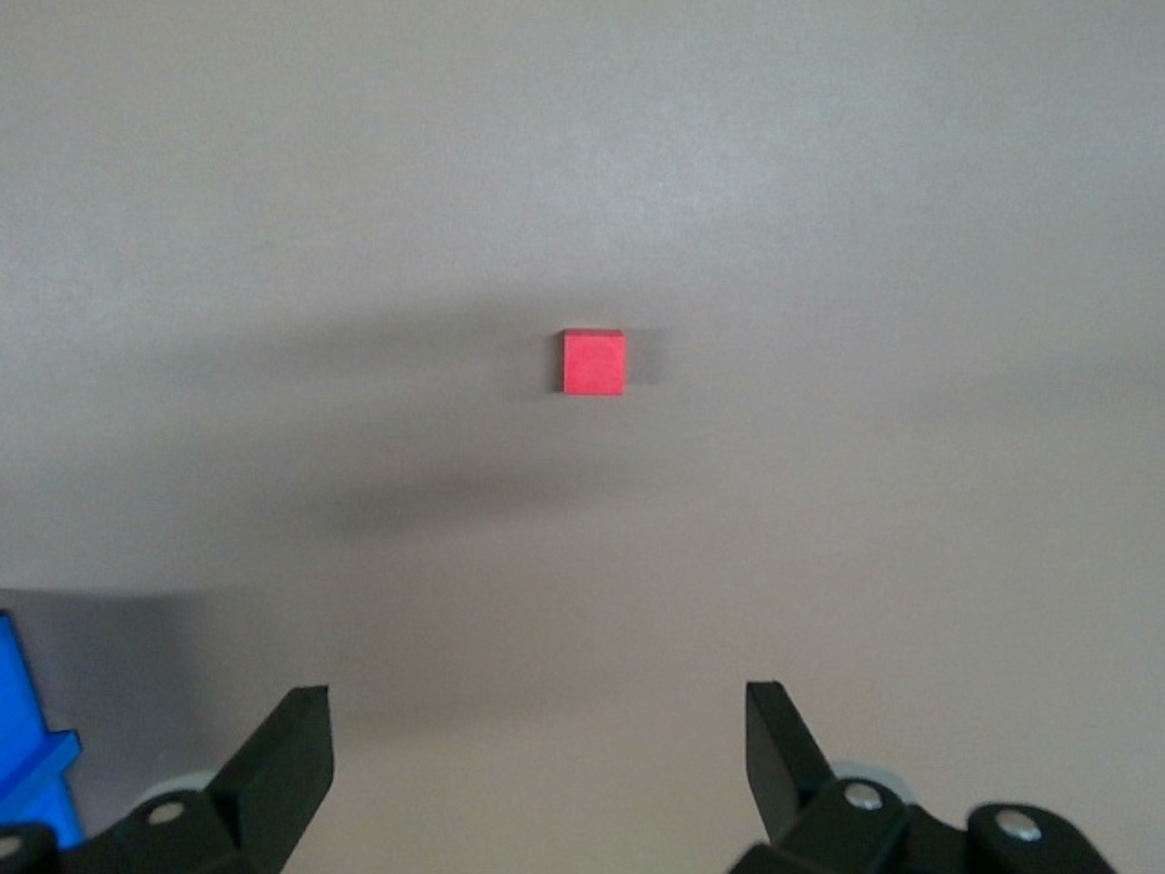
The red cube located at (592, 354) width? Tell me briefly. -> 4 cm
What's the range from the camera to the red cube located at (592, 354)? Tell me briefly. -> About 41 cm from the camera.
